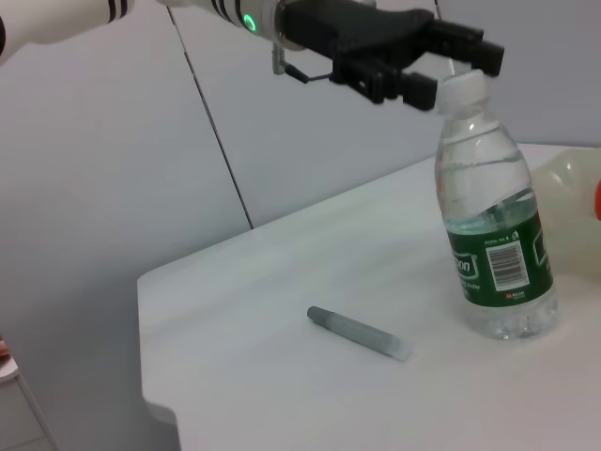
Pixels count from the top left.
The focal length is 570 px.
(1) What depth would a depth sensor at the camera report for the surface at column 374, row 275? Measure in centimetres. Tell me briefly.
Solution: The surface at column 374, row 275 sits 56.1 centimeters from the camera.
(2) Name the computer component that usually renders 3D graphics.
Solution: The graphics card (GPU)
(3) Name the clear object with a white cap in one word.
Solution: Bottle
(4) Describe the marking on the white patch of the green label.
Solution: It has a barcode made of thin vertical dark lines.
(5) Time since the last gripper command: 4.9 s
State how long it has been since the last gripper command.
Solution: 4.9 s
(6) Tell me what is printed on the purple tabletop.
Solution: The tabletop is white rather than purple, and nothing appears to be printed on it.
